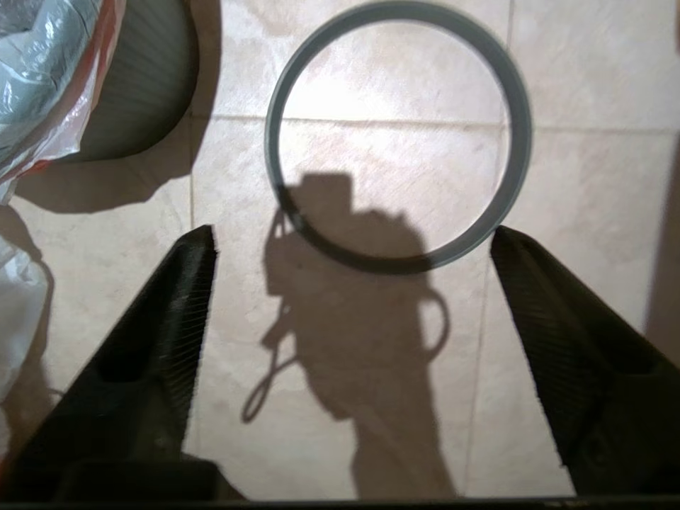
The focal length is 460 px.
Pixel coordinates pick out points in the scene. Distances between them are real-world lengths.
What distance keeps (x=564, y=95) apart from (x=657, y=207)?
152mm

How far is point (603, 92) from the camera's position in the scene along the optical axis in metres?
0.45

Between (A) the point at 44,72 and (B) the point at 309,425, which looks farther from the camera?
(B) the point at 309,425

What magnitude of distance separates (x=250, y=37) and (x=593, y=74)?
33.3 cm

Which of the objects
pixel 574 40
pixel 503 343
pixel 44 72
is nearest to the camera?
pixel 44 72

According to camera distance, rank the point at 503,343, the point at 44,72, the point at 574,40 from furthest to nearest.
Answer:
the point at 503,343 > the point at 574,40 > the point at 44,72

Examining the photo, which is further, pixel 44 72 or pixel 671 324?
pixel 671 324

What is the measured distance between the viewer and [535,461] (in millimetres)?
531

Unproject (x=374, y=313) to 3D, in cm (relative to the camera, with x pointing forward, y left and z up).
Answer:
(49.0, -3.6, -6.2)

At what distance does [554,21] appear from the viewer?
0.44 metres

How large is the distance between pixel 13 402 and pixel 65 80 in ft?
1.49

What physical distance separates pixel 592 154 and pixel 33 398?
647 mm

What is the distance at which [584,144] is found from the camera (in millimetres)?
461

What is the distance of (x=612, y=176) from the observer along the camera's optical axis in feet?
1.54

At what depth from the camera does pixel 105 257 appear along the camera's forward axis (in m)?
0.46

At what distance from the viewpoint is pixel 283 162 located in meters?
0.46

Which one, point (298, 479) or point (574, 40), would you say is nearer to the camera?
point (574, 40)

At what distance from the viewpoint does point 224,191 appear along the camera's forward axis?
46.3cm

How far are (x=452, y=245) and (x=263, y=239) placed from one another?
7.67 inches

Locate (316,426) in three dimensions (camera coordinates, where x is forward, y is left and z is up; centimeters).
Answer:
(50.9, 2.6, -19.2)

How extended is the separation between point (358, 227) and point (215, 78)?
20.5 cm

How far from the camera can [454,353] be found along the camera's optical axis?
50.1 centimetres

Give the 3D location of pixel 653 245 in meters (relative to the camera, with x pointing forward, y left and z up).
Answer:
(0.485, -0.325, 0.010)
